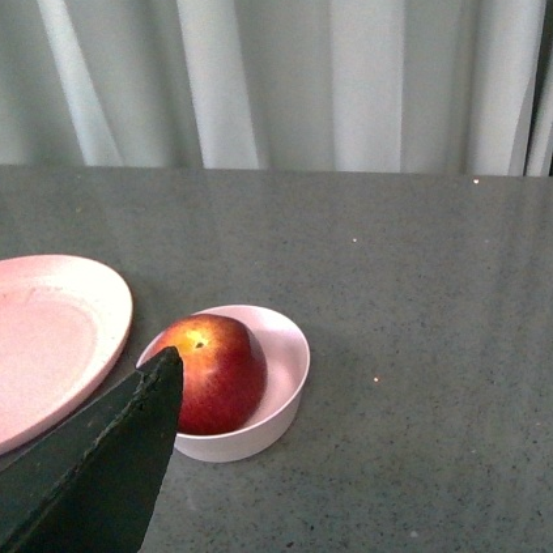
The TCP must translate sideways to align with the apple at pixel (225,364), by 9.2 centimeters to the left.
To bring the tool in line with the bowl at pixel (283,343), nudge it left.
In the gripper's frame, the apple at pixel (225,364) sits relative to its pointing line, up or down, at 16.5 centimeters down.
